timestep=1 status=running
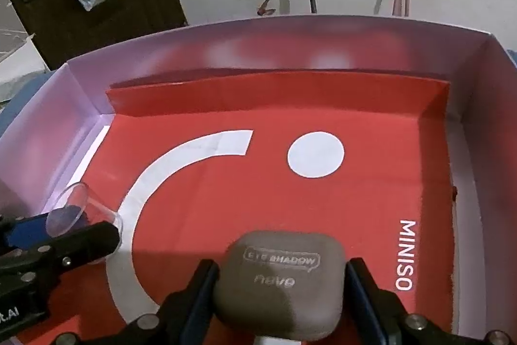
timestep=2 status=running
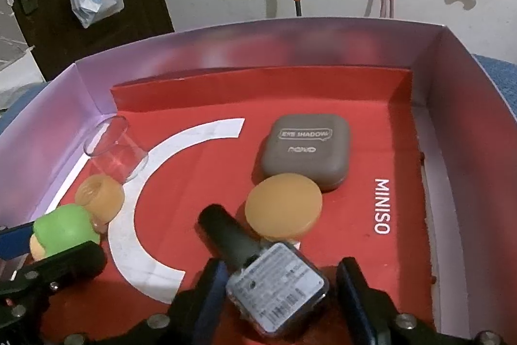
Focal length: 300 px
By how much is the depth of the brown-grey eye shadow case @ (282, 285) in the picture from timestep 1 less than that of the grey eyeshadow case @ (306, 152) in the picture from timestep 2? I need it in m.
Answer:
0.055 meters
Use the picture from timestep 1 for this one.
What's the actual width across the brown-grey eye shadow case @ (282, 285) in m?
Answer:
0.047 meters
